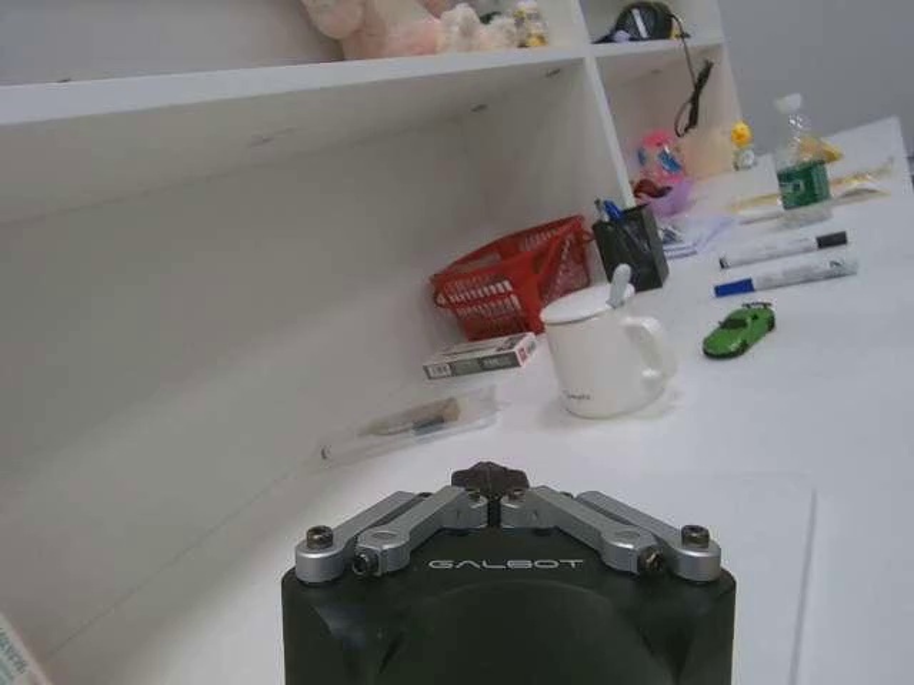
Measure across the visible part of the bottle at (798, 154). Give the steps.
True span ≈ 17.9 cm
Edge pixels: (789, 96), (810, 223)
Span in pixels = √((810 − 789)² + (223 − 96)²) = 129 px
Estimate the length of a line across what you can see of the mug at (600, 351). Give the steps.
True span ≈ 9.7 cm
Edge pixels: (554, 363), (666, 335)
Span in pixels = √((666 − 554)² + (363 − 335)²) = 115 px
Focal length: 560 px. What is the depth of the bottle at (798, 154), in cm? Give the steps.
Distance = focal length × true span / span in pixels = 560 × 17.9 / 129 = 77.7 cm
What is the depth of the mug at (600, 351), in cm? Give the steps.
Distance = focal length × true span / span in pixels = 560 × 9.7 / 115 = 47.2 cm
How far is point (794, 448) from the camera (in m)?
0.354
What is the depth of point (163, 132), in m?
0.377
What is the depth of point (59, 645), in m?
0.459
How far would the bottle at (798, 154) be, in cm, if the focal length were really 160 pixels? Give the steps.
Distance = focal length × true span / span in pixels = 160 × 17.9 / 129 = 22.2 cm
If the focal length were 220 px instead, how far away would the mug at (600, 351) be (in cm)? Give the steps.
Distance = focal length × true span / span in pixels = 220 × 9.7 / 115 = 18.6 cm
